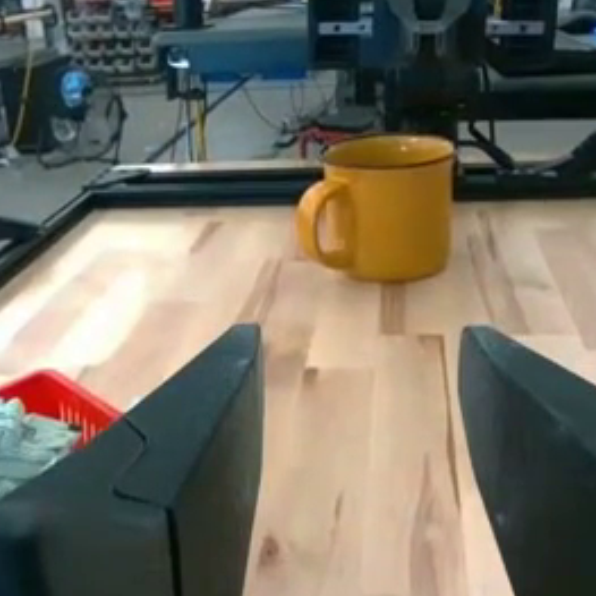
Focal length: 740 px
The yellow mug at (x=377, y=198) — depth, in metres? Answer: 0.556 m
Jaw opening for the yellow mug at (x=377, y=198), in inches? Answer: 4.6 in
